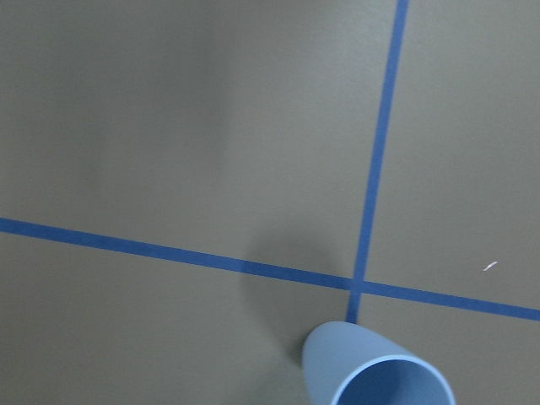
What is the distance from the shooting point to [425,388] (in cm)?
24.7

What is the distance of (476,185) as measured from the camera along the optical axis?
1.125 feet

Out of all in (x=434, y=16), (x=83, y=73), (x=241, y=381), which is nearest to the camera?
(x=83, y=73)

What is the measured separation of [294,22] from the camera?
31.4 cm

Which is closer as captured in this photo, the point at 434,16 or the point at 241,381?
the point at 241,381

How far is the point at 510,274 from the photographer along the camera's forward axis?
1.148 feet

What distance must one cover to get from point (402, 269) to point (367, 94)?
14.9cm

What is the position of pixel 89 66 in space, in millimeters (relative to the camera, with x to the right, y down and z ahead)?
(-134, -103, 290)

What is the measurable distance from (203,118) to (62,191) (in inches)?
4.60

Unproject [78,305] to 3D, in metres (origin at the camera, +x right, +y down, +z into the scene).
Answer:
(-0.142, 0.075, 0.291)

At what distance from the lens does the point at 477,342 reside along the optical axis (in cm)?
34.6

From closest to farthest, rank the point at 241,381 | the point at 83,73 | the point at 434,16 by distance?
the point at 83,73
the point at 241,381
the point at 434,16

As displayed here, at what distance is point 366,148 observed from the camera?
1.070 ft

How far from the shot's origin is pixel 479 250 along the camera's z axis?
1.130ft

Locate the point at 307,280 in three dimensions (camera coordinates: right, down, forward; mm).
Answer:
(30, 62, 319)

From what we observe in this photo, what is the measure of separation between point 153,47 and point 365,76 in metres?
0.170

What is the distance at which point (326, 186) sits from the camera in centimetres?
32.1

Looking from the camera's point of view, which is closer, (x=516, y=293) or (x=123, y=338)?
(x=123, y=338)

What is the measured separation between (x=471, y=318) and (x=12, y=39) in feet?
1.405

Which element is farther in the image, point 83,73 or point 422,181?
point 422,181

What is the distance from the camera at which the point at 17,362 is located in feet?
0.933

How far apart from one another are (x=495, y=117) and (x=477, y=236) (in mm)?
106

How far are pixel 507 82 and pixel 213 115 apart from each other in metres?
0.261
